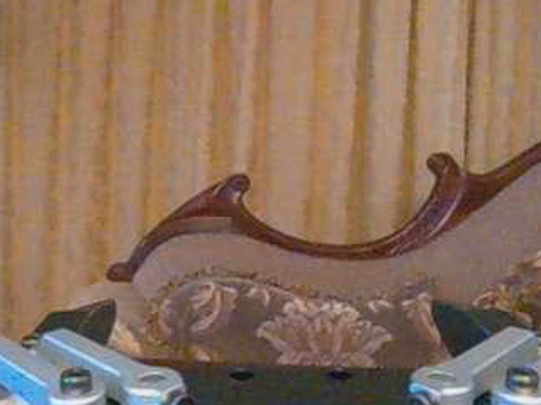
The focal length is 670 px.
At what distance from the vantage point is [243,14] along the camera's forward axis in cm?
226.2

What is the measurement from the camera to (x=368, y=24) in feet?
7.516

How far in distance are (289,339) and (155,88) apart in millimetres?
1120

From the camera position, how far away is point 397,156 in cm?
232.3

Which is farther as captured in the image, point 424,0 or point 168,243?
point 424,0

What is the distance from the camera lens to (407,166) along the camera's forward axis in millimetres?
2332

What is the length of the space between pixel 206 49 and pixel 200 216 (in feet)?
2.363

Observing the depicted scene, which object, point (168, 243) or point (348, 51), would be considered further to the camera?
point (348, 51)

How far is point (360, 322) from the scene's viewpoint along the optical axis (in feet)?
5.305

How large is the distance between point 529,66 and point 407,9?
19.71 inches

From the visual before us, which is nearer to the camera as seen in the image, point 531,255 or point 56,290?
point 531,255

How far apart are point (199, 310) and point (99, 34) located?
46.61 inches

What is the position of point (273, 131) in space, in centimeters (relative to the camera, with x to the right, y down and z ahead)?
(1.1, -25.0, 232.3)

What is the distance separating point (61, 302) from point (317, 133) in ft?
3.551

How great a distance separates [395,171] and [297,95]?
0.431 m

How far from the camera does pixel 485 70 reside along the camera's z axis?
92.78 inches

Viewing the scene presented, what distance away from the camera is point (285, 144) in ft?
7.649

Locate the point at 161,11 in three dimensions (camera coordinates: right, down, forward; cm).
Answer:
(-37.7, -66.6, 226.7)

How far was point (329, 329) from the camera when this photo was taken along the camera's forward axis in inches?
62.82

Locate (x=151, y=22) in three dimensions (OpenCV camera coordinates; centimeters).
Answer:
(-41.3, -62.6, 227.1)

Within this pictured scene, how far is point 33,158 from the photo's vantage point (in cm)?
231.7
